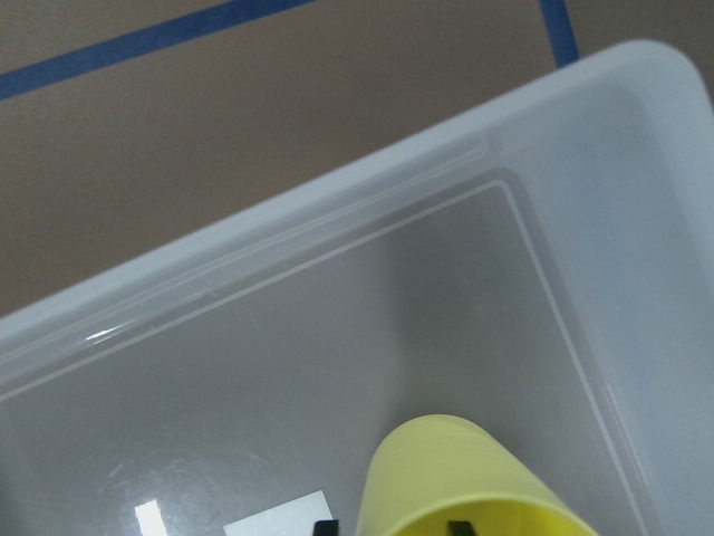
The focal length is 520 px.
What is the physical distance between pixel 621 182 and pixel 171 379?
0.635ft

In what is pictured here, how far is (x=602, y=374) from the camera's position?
0.218m

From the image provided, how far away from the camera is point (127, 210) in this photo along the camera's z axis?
0.214 meters

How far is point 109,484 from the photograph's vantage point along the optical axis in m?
0.221

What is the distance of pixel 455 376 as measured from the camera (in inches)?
8.60

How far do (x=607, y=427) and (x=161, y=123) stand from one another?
22.5 cm

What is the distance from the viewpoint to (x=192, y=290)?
0.216 metres

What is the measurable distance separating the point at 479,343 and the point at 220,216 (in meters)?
0.120

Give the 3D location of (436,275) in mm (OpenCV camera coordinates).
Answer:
(33, 2, 216)

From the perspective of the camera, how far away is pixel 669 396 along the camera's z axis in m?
0.217

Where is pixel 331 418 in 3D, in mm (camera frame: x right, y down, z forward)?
(-11, 62, 219)

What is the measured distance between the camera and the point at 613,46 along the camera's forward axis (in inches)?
8.29

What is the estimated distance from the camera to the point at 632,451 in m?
0.220

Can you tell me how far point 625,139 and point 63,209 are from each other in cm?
21.2

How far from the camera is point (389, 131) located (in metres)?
0.213

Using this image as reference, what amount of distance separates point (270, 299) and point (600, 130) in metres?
0.137

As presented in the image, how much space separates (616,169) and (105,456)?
23.3 cm

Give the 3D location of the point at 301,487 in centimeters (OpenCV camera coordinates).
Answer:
(-2.4, 9.2, 22.1)
